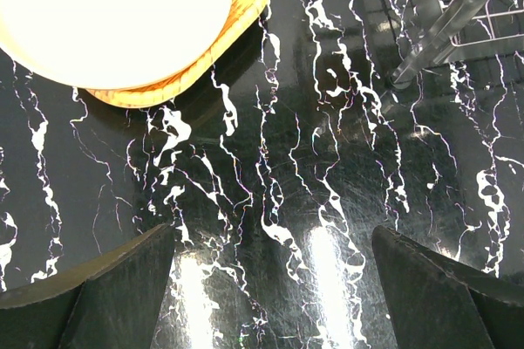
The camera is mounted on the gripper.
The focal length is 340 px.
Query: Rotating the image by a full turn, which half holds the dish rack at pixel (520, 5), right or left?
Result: right
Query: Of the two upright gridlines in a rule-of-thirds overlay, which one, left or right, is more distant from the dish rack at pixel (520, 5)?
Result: left
